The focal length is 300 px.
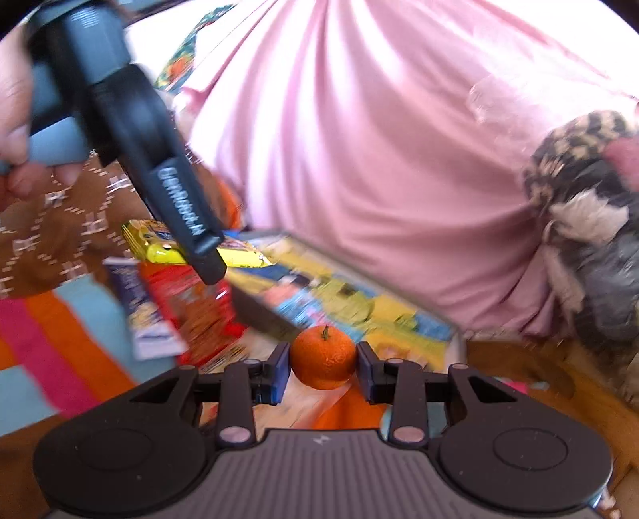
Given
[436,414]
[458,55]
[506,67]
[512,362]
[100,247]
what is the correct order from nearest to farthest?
[436,414] < [100,247] < [512,362] < [506,67] < [458,55]

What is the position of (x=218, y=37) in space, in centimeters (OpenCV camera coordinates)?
(-26.3, -60.7, 53.1)

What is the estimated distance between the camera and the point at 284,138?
21.43 inches

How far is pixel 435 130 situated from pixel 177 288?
0.526m

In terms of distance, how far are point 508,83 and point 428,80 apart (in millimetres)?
190

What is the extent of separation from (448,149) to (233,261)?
0.500 meters

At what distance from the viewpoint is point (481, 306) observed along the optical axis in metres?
0.477

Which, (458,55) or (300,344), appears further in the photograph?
(458,55)

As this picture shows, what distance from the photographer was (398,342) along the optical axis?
379 mm

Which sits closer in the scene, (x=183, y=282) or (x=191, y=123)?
(x=183, y=282)

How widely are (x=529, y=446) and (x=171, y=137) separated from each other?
12.7cm

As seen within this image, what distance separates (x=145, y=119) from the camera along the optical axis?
69 mm

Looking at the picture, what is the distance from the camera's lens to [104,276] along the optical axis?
264mm

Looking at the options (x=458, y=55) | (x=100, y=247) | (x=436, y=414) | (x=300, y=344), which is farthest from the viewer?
(x=458, y=55)

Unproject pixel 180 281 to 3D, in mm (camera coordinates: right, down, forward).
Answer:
(-151, 4, 289)

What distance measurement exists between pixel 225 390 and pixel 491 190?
1.968 ft

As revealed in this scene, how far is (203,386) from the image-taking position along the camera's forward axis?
8.3 cm

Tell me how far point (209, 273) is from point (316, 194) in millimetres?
412

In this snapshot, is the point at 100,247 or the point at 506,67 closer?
the point at 100,247

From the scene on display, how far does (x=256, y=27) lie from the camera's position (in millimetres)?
530

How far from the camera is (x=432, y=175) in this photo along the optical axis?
1.719 feet

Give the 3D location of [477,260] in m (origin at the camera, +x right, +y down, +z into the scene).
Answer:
(0.286, -0.032, 0.497)

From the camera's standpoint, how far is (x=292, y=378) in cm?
22.5
